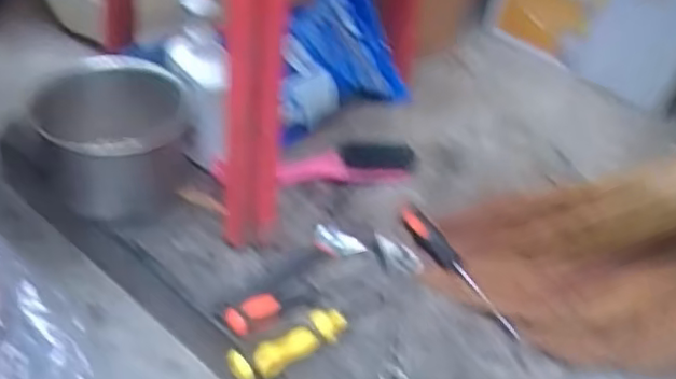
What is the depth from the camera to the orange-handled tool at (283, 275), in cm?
68.8
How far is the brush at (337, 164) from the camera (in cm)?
80.0
